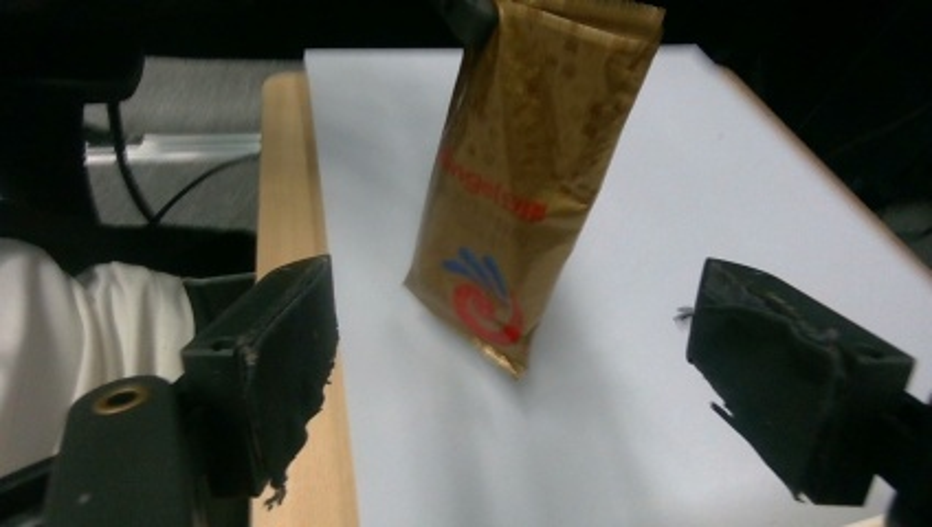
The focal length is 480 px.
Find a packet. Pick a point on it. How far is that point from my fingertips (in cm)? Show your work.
Where the fingertips would meet: at (503, 291), depth ≈ 11.2 cm
Packet: at (548, 84), depth ≈ 18.2 cm
Ahead = object depth - fingertip depth = 18.2 - 11.2 = 7.0 cm
Right of the fingertips ≈ 2.3 cm
Down from the fingertips ≈ -7.5 cm
Distance = √(ahead² + right² + down²) = √(7.0² + 2.3² + (-7.5)²) = 10.5 cm
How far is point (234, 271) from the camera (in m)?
0.461
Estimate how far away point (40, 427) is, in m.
0.260
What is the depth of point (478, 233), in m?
0.234
